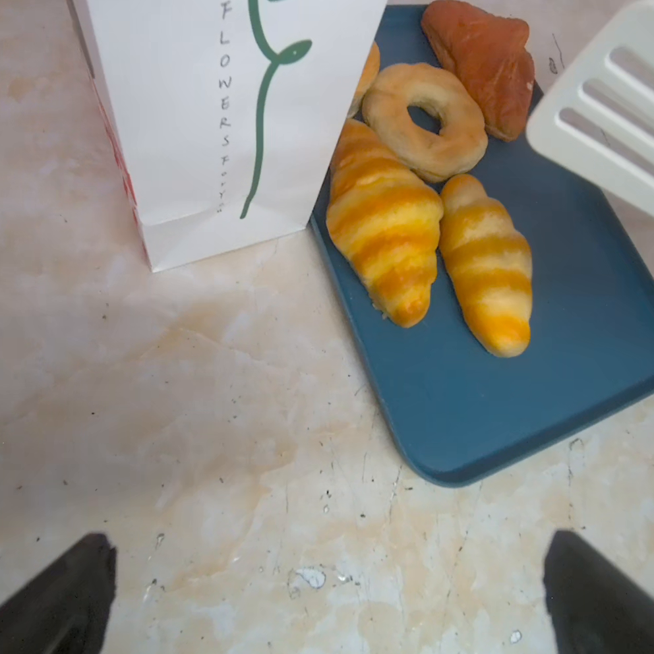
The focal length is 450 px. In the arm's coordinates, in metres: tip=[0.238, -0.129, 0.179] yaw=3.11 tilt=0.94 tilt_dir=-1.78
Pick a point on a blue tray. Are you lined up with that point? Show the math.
Blue tray: pixel (509, 408)
Spot straight below the gripper: (251, 548)
Gap right in the image ~ 0.171 m
Gap up in the image ~ 0.080 m
Image right, in the arm's axes = (cos(yaw), sin(yaw)) = (cos(3.11), sin(3.11)) = (-1.000, 0.032)
Image up, in the arm's axes = (-sin(yaw), cos(yaw)) = (-0.032, -1.000)
Move = gap right * image right + gap up * image up = 0.171 * (-1.000, 0.032) + 0.080 * (-0.032, -1.000) = (-0.174, -0.075) m
New position = tip + move = (0.238, -0.129) + (-0.174, -0.075) = (0.064, -0.204) m
Length of the move = sqrt((-0.174)**2 + (-0.075)**2) = 0.189 m
Lined up (within 0.02 m)? 0.189 >= 0.02, so no
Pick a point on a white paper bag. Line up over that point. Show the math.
White paper bag: pixel (221, 88)
Spot straight below the gripper: (251, 548)
Gap right in the image ~ -0.036 m
Gap up in the image ~ 0.159 m
Image right, in the arm's axes = (cos(yaw), sin(yaw)) = (cos(3.11), sin(3.11)) = (-1.000, 0.032)
Image up, in the arm's axes = (-sin(yaw), cos(yaw)) = (-0.032, -1.000)
Move = gap right * image right + gap up * image up = -0.036 * (-1.000, 0.032) + 0.159 * (-0.032, -1.000) = (0.031, -0.160) m
New position = tip + move = (0.238, -0.129) + (0.031, -0.160) = (0.269, -0.289) m
Length of the move = sqrt(0.031**2 + (-0.160)**2) = 0.163 m
Lined up to begin with (within 0.02 m)? 0.163 >= 0.02, so no
